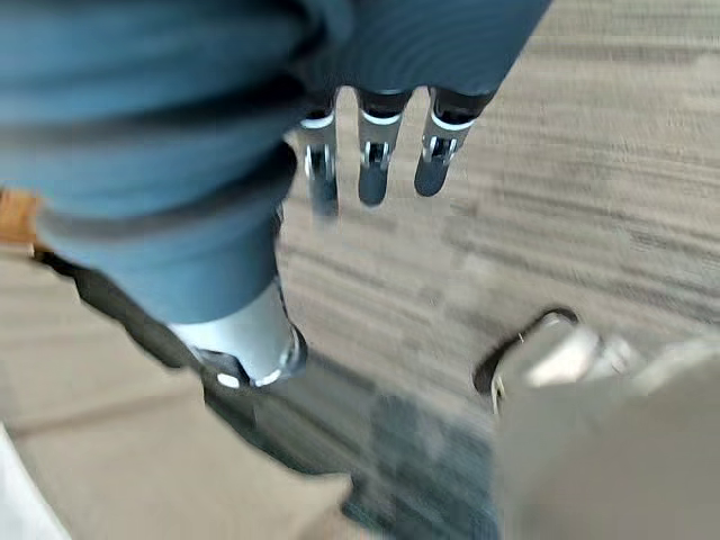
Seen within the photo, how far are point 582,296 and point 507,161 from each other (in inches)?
9.79

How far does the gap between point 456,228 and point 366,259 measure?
176mm

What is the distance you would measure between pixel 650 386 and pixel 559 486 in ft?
0.250

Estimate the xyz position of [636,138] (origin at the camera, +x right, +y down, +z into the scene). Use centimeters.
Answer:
(42.4, -21.4, 49.9)

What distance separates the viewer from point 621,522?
0.157m

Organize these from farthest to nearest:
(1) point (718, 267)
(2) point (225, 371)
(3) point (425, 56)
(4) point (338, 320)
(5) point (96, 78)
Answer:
(4) point (338, 320) → (1) point (718, 267) → (2) point (225, 371) → (3) point (425, 56) → (5) point (96, 78)

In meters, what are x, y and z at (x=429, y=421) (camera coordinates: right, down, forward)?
(0.132, 0.232, 0.570)

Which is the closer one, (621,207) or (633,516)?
(633,516)

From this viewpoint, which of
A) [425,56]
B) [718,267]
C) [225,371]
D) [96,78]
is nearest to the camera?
[96,78]

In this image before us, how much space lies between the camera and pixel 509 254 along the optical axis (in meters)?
0.556

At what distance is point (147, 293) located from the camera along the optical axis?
76 mm

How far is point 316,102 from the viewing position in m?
0.065

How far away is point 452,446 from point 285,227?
21.15 inches

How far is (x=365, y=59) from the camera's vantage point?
0.063m

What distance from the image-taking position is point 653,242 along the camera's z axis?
0.480m

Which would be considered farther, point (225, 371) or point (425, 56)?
point (225, 371)

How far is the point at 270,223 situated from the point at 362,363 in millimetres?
566

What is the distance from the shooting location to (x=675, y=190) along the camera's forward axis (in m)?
0.473

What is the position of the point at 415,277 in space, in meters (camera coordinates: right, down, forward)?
(0.118, -0.011, 0.617)

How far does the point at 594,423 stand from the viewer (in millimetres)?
199

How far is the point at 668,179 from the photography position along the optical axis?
1.568ft

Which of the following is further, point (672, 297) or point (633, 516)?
point (672, 297)

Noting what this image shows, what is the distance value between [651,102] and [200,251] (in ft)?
2.247
